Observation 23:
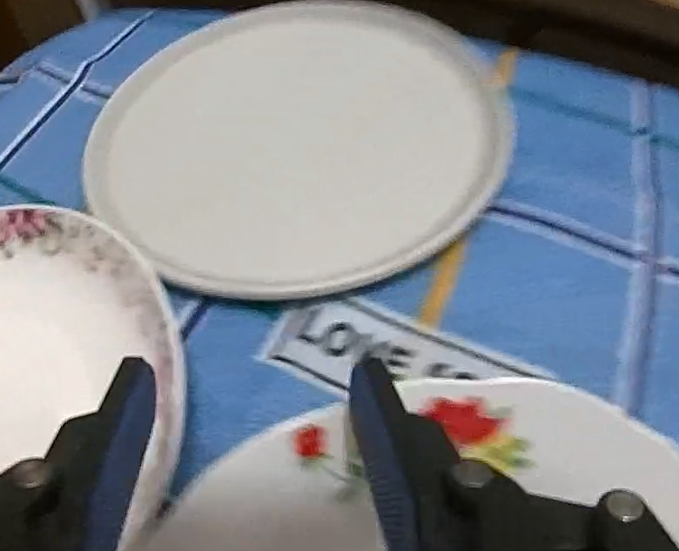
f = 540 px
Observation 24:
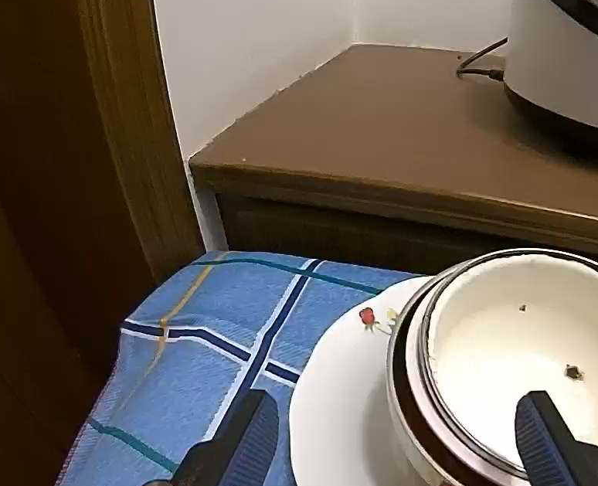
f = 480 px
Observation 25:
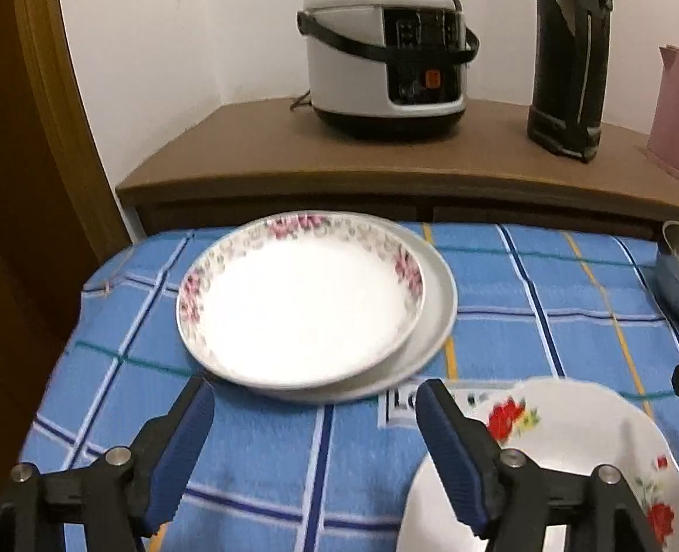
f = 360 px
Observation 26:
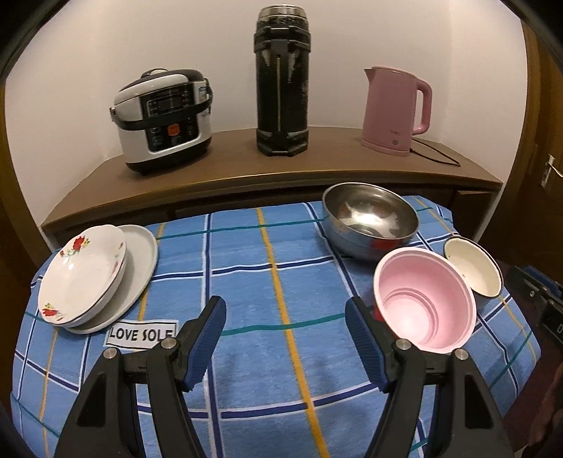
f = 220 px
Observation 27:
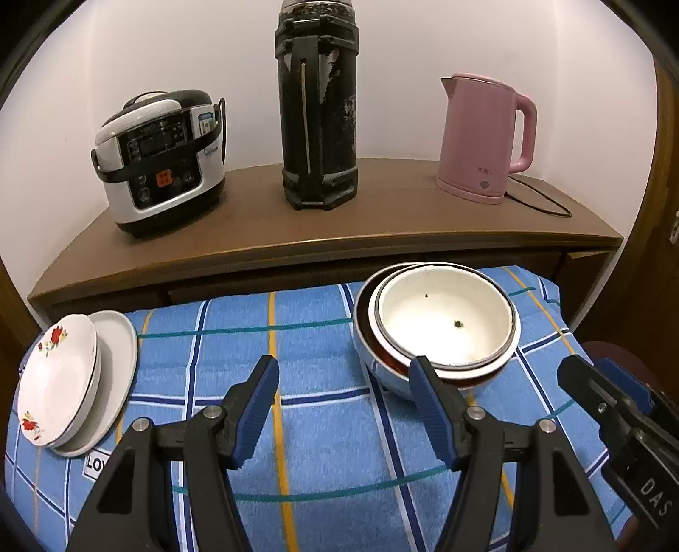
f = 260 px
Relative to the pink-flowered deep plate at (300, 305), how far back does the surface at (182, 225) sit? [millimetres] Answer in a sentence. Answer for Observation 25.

That's about 151mm.

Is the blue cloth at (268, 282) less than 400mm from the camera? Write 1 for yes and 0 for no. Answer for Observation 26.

1

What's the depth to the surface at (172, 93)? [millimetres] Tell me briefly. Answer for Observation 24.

Depth: 346mm.

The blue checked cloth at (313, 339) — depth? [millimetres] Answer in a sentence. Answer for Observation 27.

Its depth is about 238mm.

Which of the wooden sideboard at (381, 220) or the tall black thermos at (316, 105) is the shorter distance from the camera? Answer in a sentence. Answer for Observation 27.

The tall black thermos sits closer.

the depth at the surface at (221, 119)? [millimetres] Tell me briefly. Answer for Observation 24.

417mm from the camera.

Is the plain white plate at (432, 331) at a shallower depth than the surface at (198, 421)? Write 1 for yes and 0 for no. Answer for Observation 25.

0

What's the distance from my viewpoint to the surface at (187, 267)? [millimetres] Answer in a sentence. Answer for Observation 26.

Its depth is about 247mm.

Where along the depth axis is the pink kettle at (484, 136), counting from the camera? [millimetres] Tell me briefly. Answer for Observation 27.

Approximately 332mm.

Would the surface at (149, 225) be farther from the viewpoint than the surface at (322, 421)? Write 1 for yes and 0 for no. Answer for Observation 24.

1

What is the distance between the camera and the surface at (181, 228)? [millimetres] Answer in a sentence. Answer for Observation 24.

The camera is 383mm from the surface at (181, 228).

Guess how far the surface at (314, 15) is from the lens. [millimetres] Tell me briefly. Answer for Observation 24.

About 531mm.

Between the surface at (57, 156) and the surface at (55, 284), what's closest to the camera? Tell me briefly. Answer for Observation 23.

Should be the surface at (55, 284).

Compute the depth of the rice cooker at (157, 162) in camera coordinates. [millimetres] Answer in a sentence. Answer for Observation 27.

I'd estimate 244mm.

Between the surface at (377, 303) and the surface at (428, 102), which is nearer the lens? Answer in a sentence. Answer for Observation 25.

That's the surface at (377, 303).

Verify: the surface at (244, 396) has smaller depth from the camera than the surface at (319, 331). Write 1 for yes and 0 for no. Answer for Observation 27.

1

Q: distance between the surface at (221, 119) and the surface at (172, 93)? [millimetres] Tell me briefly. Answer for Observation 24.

Straight line: 76mm.

